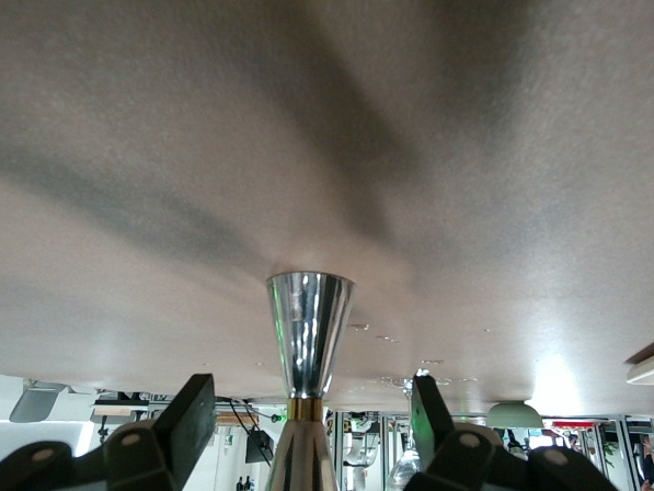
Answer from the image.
Query: If I drew a straight line from the surface at 609,6 to the surface at 251,38, how long would it be?
Result: 5.4 cm
Query: What's the range from the camera to the surface at 184,407?
Result: 13.0 cm
Query: how far away is the surface at 537,117 from the camera in this shot
Result: 8.3 cm
Query: distance from camera to the surface at 141,329?
Result: 29.4 cm
Query: Determine the distance from the surface at 186,293 to the surface at 184,407.
Result: 8.7 cm
Query: The surface at 278,461 and the surface at 251,38: which is further from the camera?
Result: the surface at 278,461
